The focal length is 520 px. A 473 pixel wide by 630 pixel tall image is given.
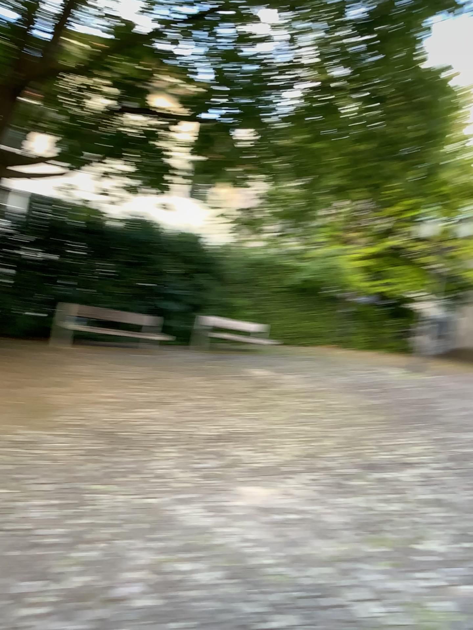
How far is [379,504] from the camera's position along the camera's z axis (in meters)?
3.57

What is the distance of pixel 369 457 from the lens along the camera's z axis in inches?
180

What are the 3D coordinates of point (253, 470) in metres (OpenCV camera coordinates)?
(0.14, 1.22, 3.94)

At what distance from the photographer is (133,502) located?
3.09 m

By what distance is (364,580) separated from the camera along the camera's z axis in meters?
2.53

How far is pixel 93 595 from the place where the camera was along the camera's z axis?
2.13 meters

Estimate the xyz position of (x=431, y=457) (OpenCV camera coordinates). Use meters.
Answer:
(1.79, 1.37, 4.78)

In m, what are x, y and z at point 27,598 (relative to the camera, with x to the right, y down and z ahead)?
(-0.82, 1.14, 2.05)

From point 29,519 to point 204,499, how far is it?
3.39 ft

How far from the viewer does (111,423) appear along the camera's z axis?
184 inches

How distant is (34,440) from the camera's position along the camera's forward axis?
4.02m

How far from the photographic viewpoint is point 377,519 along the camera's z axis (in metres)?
3.31

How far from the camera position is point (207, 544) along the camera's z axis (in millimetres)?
2691

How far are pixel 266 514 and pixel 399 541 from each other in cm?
78
